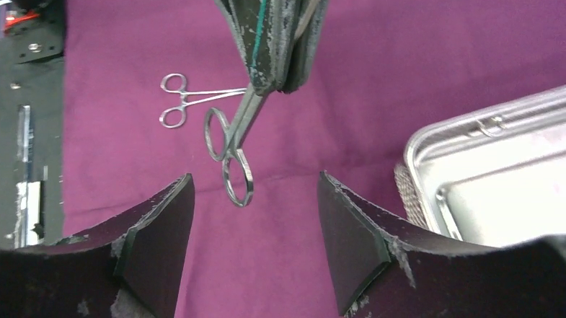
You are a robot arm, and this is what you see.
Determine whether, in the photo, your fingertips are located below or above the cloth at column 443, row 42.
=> In the photo, the fingertips are below the cloth at column 443, row 42.
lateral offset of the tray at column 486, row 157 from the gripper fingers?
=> From here, 21.0 cm right.
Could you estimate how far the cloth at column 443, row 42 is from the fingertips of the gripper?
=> Close to 29.1 cm.
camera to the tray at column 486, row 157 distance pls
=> 28.3 cm from the camera.
